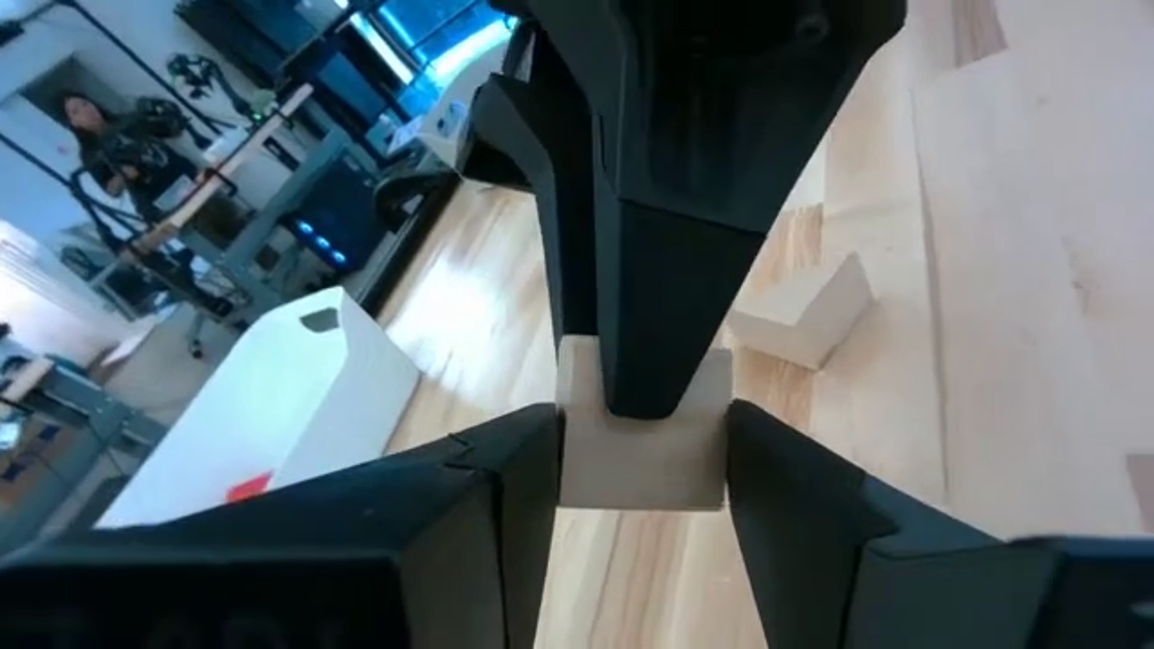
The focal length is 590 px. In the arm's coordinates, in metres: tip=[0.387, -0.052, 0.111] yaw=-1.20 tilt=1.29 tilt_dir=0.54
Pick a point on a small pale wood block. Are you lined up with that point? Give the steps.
Small pale wood block: pixel (641, 458)
Where the gripper would land if lowered straight down: (637, 432)
Gap right in the picture ≈ 0.000 m
Gap up in the picture ≈ -0.008 m
Picture right, in the arm's axes = (cos(yaw), sin(yaw)) = (cos(-1.20), sin(-1.20)) = (0.362, -0.932)
Picture up, in the arm's axes = (-sin(yaw), cos(yaw)) = (0.932, 0.362)
Move = gap right · picture right + gap up · picture up = 0.000 · (0.362, -0.932) + (-0.008) · (0.932, 0.362) = (-0.007, -0.003) m
Target = tip + move = (0.387, -0.052) + (-0.007, -0.003) = (0.380, -0.055) m
Length of the move = √((-0.007)² + (-0.003)²) = 0.008 m
Lined up (within 0.02 m)? 0.008 < 0.02, so yes
